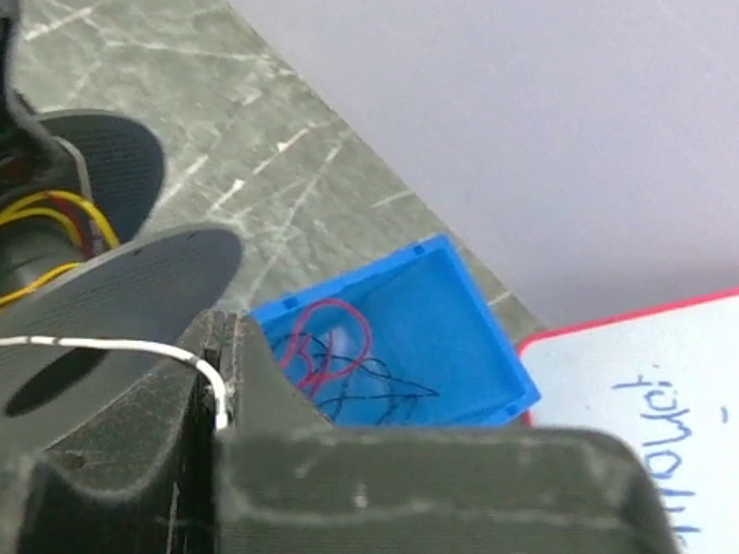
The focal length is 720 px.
Input: Give me the depth of the spot at pixel (685, 248).
(a) 12.7 in (b) 27.2 in
Output: (b) 27.2 in
Input: Give me the depth of the spot at pixel (615, 76).
(a) 16.1 in (b) 24.5 in
Output: (b) 24.5 in
Input: Give me the depth of the spot at pixel (728, 417).
(a) 25.0 in (b) 14.1 in (c) 44.3 in
Output: (a) 25.0 in
Input: Give me the depth of the spot at pixel (30, 277).
(a) 10.4 in (b) 16.7 in
Output: (a) 10.4 in
